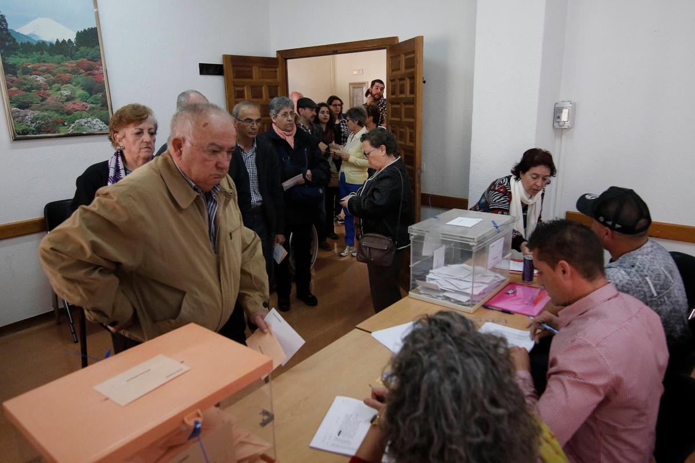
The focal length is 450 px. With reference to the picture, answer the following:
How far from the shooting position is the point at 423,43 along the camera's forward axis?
4.23 metres

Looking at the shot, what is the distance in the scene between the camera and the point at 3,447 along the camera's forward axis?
2.26 meters

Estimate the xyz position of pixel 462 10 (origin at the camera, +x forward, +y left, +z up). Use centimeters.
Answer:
(406, -104, 200)

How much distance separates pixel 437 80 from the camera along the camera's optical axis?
4.37 meters

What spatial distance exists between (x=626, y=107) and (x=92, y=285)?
3610 mm

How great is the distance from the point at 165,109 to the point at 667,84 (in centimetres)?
427

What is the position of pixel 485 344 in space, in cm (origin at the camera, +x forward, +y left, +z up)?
(83, -25, -21)

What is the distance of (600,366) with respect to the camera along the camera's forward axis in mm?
1148

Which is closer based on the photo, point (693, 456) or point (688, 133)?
point (693, 456)

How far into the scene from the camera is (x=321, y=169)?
12.6 feet

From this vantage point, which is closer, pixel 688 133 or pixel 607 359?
pixel 607 359

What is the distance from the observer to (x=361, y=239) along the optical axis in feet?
9.58

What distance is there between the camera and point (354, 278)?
455 cm

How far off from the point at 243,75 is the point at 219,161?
406 cm

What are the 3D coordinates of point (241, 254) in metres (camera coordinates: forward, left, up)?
(1.73, 0.41, -0.09)

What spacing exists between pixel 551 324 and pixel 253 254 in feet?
3.96

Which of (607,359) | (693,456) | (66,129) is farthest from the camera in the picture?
(66,129)

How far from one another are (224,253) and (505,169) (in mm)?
2625

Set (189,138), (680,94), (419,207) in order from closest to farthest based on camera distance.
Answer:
(189,138), (680,94), (419,207)

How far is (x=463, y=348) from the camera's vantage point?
80 centimetres

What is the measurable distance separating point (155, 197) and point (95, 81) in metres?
3.21

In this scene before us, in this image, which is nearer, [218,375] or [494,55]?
[218,375]

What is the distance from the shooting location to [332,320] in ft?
11.9
